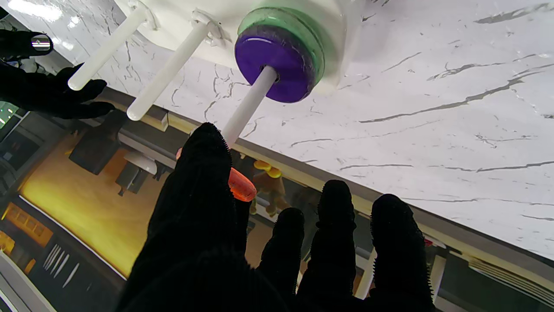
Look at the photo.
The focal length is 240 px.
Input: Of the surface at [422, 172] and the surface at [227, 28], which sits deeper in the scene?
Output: surface at [422, 172]
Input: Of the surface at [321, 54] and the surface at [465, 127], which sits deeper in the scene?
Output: surface at [465, 127]
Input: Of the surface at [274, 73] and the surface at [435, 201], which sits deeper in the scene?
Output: surface at [435, 201]
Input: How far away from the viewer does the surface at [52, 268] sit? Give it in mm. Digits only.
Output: 793
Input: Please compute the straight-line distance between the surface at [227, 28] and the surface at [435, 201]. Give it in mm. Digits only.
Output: 317
